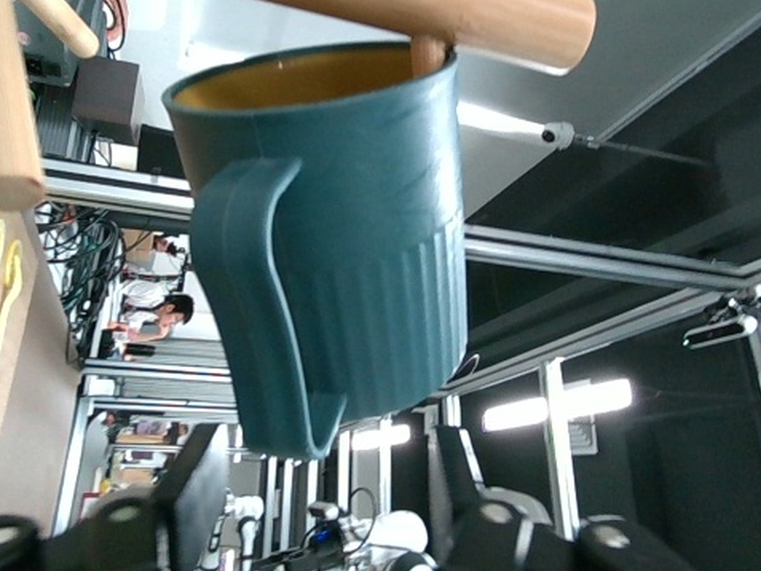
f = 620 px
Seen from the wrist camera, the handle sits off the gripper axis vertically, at 5.0 cm up.
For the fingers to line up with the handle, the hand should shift 1.5 cm left.
